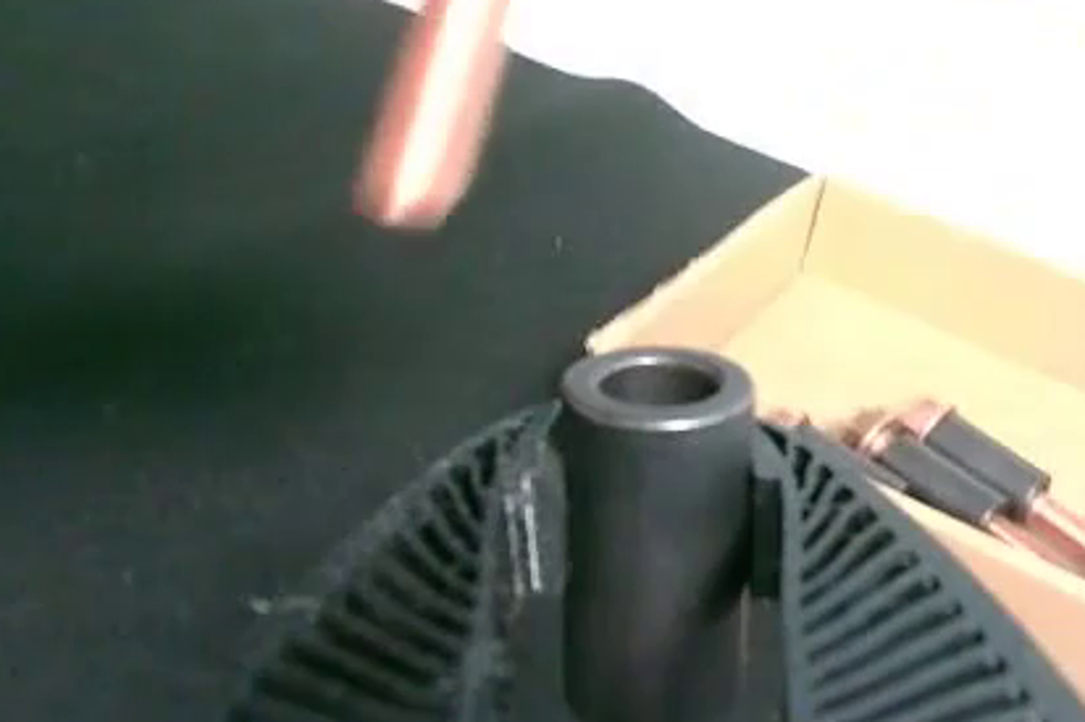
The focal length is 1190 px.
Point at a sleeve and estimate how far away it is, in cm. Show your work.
Pixel: (650, 560)
Edges: (568, 543), (752, 543)
Apparent span = 752 - 568 = 184 px
Real span: about 1.9 cm
Distance = focal length * real span / apparent span = 1190 * 1.9 / 184 = 12.3 cm
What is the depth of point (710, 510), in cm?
12.1
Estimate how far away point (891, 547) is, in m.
0.105
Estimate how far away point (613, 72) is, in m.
0.524
